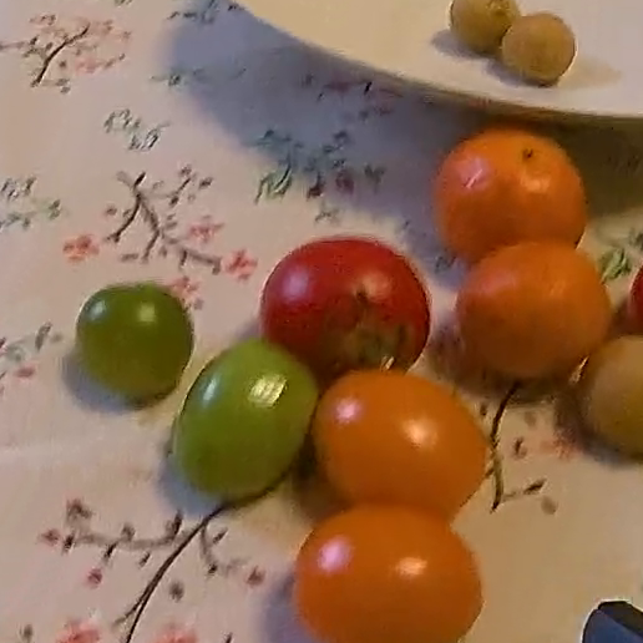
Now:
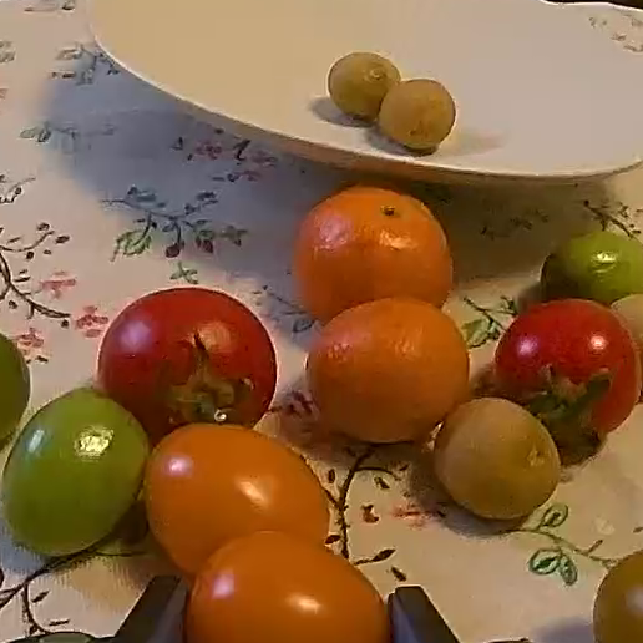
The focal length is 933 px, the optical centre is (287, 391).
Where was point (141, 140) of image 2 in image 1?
[271, 79]
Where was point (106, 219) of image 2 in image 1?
[246, 162]
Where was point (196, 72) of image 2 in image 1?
[319, 12]
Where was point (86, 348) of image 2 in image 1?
[241, 293]
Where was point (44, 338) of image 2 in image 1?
[197, 284]
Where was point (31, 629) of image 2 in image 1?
[212, 568]
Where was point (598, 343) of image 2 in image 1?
out of view
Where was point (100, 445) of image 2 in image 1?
[273, 394]
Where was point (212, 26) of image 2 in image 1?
out of view
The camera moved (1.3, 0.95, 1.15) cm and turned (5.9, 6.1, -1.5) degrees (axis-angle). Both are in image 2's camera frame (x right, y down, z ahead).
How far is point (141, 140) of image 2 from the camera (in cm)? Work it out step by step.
In image 1: (271, 79)
Lens distortion: too large to triangulate
Depth ~ 30.4 cm
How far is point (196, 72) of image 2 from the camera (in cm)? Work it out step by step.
In image 1: (319, 12)
Lens distortion: too large to triangulate
Depth ~ 31.5 cm
